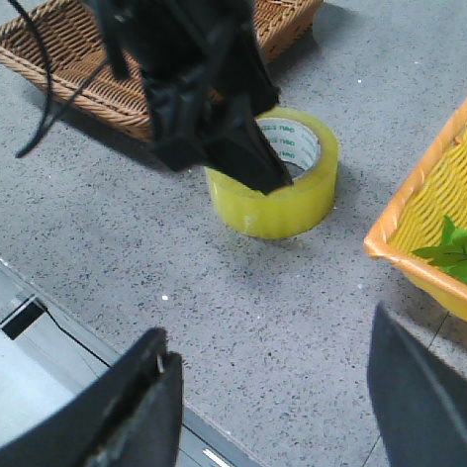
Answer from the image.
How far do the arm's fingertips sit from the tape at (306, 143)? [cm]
32.3cm
